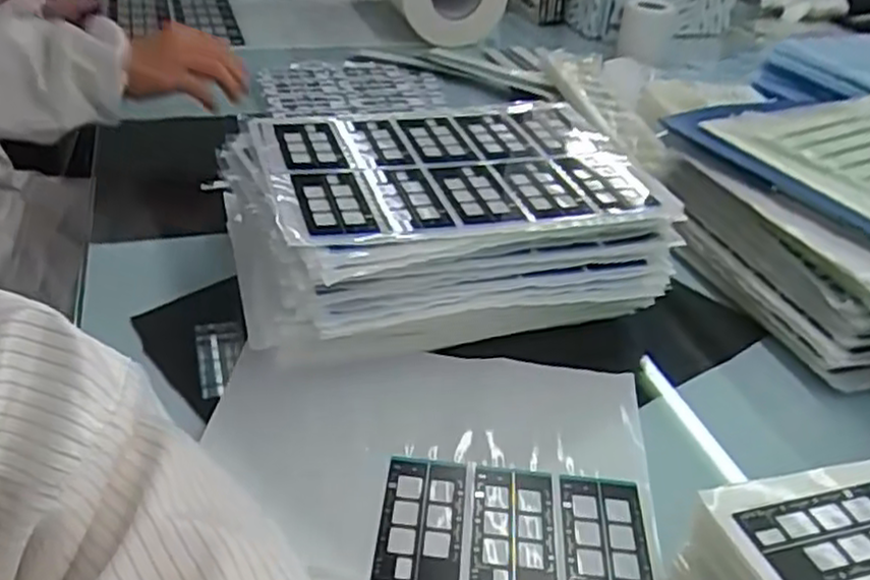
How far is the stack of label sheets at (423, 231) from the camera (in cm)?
60.3
